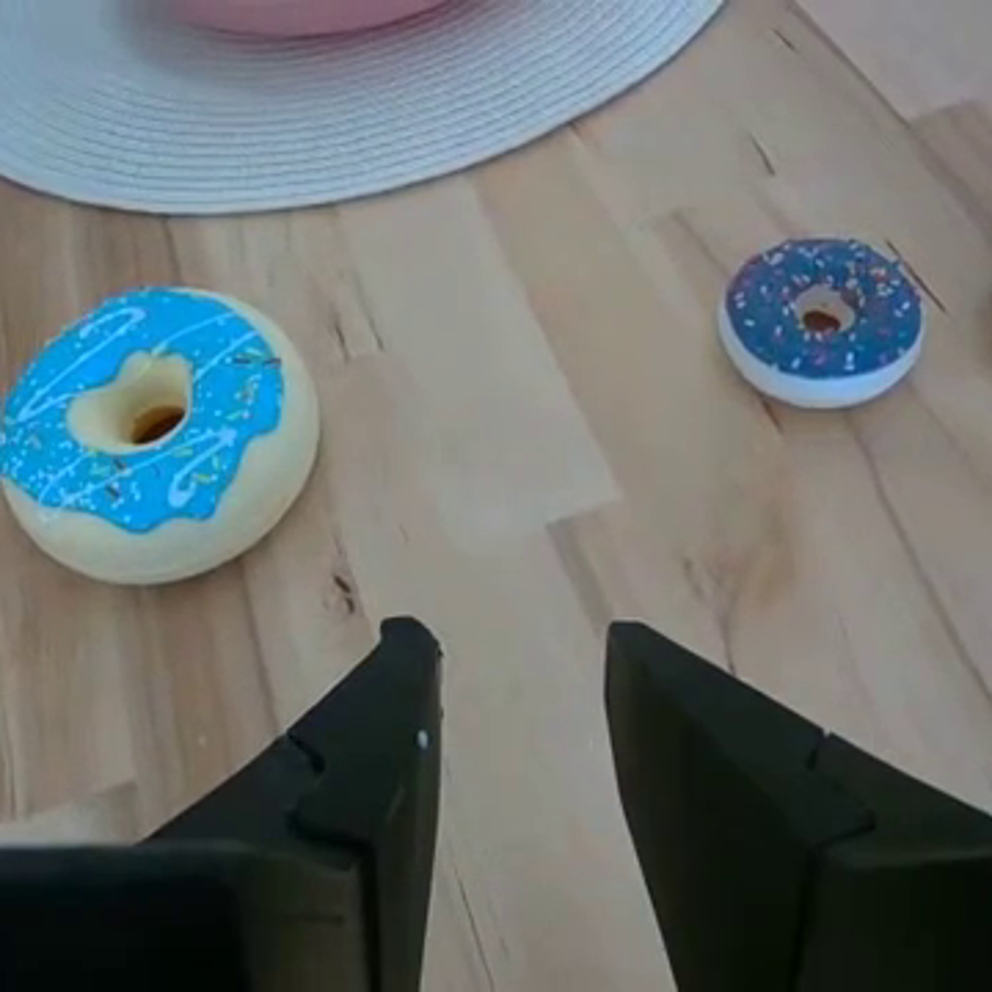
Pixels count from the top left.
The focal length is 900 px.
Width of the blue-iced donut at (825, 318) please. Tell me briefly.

roughly 47 mm

